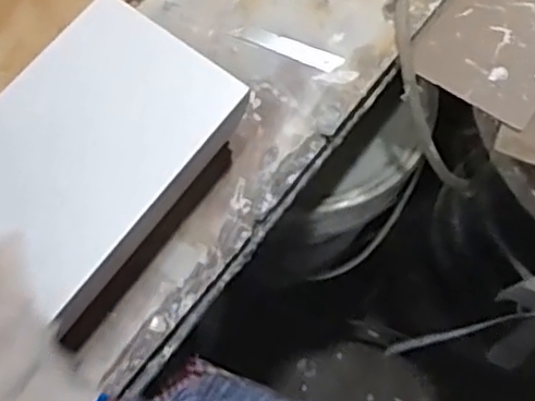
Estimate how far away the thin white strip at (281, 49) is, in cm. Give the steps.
Edges: (236, 29), (339, 67)
Real span ≈ 9.9 cm
Apparent span = √((339 − 236)² + (67 − 29)²) = 110 px
Focal length ≈ 710 px
Depth = focal length × real span ÷ apparent span = 710 × 9.9 ÷ 110 = 63.9 cm
